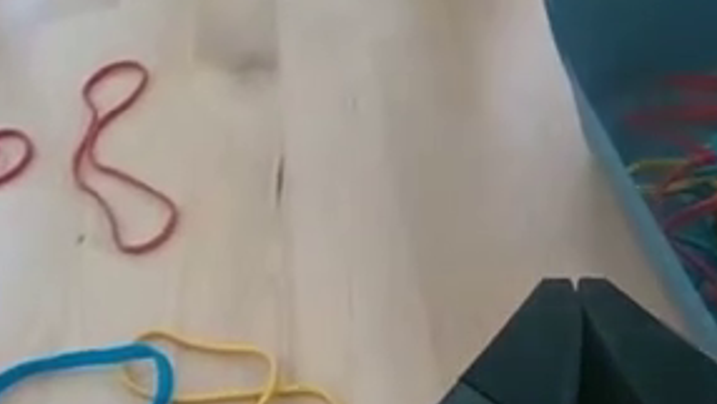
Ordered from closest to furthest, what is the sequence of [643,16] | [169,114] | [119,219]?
1. [643,16]
2. [119,219]
3. [169,114]

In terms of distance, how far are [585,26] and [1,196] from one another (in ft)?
0.905

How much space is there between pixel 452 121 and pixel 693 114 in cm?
10.7

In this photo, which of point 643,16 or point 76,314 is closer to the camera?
point 643,16

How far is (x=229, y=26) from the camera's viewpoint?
0.471 meters

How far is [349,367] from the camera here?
0.293 m

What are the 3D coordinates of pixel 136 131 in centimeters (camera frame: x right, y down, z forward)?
(-10.5, -3.4, 42.0)

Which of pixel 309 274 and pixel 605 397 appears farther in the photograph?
pixel 309 274

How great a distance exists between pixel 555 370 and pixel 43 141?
397 millimetres

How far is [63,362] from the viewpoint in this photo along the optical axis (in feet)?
1.061

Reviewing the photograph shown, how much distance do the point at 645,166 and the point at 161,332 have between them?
0.199m

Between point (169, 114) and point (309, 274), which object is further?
point (169, 114)

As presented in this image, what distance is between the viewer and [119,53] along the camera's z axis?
0.475 m

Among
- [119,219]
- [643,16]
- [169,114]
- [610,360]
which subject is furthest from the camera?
[169,114]

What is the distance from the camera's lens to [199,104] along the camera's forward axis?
0.424 meters

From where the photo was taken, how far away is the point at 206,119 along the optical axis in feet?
1.361

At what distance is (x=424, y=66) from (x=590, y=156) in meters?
0.106

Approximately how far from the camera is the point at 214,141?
0.400 meters

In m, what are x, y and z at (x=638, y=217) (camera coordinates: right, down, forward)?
(0.095, 0.005, 0.265)

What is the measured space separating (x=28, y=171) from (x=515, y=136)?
23.1 centimetres

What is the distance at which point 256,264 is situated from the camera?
1.111 feet

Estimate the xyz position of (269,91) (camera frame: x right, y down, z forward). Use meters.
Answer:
(-0.042, -0.055, 0.420)

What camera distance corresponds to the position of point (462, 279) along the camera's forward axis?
0.308 m
